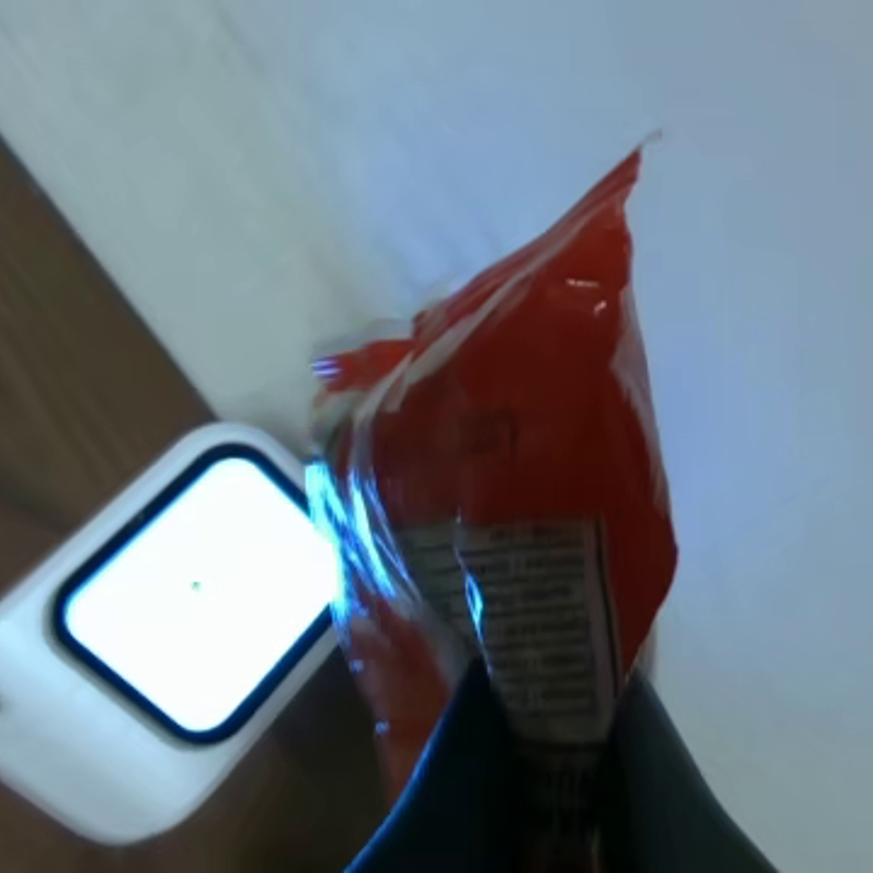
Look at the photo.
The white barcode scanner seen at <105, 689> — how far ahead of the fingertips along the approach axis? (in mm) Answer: 109 mm.
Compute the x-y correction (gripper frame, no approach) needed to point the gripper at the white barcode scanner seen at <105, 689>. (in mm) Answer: Left by 131 mm, down by 97 mm.
